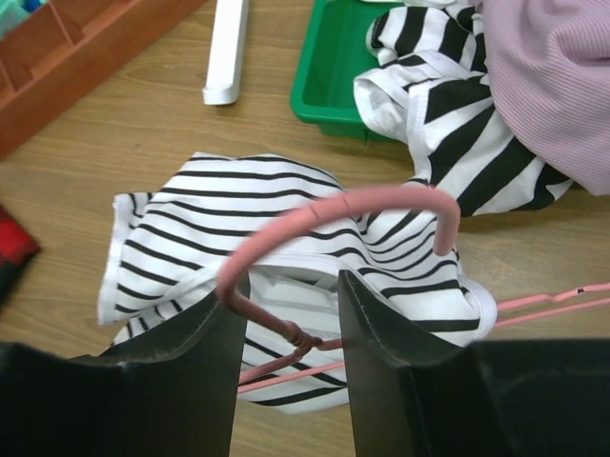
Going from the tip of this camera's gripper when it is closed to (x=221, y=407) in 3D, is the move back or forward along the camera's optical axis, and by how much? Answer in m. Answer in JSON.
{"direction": "back", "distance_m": 0.053}

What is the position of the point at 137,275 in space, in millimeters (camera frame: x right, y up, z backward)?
(-136, -36, -298)

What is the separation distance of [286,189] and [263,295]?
90mm

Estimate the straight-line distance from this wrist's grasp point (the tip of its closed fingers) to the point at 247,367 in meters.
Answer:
0.156

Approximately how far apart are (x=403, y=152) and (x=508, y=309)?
161mm

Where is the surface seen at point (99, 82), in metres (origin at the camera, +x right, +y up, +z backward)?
(-0.249, 0.178, -0.444)

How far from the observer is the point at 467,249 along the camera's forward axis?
315 mm

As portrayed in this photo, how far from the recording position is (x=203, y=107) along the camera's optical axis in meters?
0.405

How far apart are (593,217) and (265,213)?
0.268m

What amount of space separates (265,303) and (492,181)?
188mm

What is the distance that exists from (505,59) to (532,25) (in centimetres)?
2.0

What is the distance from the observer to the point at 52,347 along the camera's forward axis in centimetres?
38.6

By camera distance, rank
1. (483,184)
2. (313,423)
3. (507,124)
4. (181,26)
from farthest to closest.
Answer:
(181,26)
(313,423)
(483,184)
(507,124)

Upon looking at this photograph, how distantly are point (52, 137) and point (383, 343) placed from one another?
50.8 cm

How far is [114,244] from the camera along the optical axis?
30.7cm

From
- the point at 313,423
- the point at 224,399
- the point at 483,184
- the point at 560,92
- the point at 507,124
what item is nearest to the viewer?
the point at 224,399

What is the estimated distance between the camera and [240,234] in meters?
0.320

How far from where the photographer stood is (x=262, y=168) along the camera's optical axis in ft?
1.100

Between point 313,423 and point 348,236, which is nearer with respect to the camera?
point 348,236

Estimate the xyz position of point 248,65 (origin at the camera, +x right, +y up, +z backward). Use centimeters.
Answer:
(-6.4, 17.9, -40.3)

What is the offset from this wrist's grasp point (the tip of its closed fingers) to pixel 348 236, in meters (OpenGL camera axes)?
(0.034, 0.016, -0.106)

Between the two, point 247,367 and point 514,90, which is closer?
point 514,90

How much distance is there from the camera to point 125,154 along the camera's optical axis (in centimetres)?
41.5

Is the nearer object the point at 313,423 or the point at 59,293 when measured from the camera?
the point at 313,423

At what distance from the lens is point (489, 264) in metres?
0.308

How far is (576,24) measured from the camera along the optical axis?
0.175m

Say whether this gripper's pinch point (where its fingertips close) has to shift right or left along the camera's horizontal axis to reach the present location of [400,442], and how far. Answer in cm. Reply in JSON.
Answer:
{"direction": "right", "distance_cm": 2.0}
